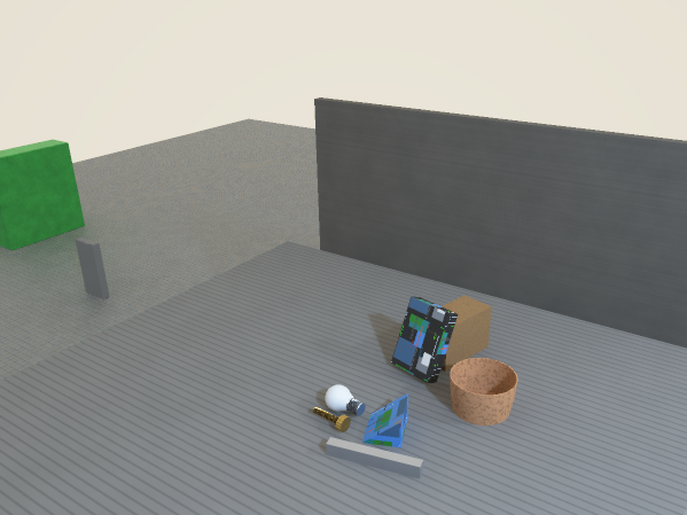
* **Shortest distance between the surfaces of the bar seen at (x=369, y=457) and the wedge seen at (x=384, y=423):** 0.02 metres
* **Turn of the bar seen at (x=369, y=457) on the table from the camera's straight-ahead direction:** 67°
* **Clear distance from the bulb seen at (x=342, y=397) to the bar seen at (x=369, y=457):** 0.05 metres
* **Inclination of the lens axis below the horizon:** 24°
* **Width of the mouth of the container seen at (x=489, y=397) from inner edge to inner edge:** 0.08 metres
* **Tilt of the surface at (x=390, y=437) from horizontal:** 90°
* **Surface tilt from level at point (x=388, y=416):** 39°
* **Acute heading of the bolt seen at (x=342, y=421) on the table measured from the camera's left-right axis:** 39°
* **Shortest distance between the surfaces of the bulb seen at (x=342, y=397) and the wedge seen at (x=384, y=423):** 0.01 metres
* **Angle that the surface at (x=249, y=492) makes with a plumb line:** 90°
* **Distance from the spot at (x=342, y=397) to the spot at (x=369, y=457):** 0.10 metres
